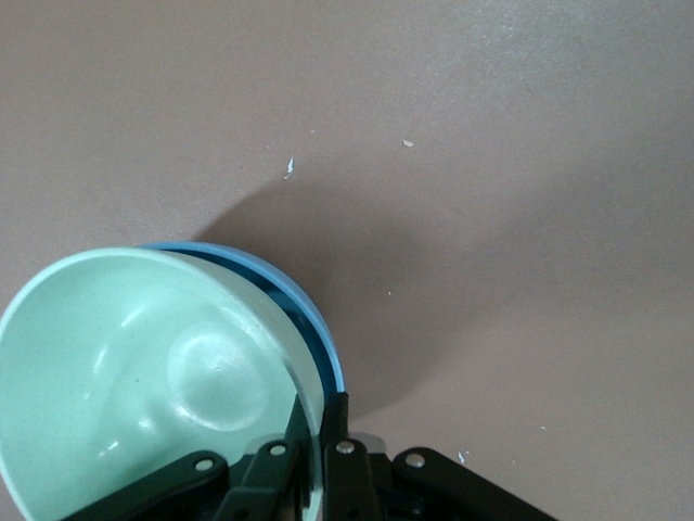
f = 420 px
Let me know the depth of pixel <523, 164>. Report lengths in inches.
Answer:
About 8in from the camera.
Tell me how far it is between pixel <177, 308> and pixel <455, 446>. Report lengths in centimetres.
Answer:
Around 17cm.
